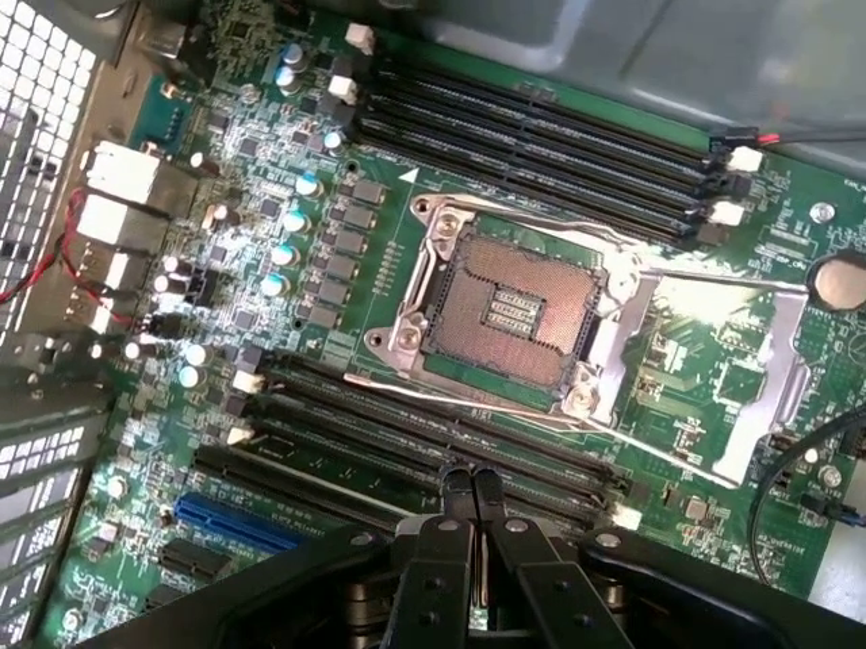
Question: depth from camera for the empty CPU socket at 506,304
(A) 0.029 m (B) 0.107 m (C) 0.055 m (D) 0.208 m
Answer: D

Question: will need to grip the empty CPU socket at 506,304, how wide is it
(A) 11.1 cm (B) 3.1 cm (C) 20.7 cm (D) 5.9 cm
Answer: D

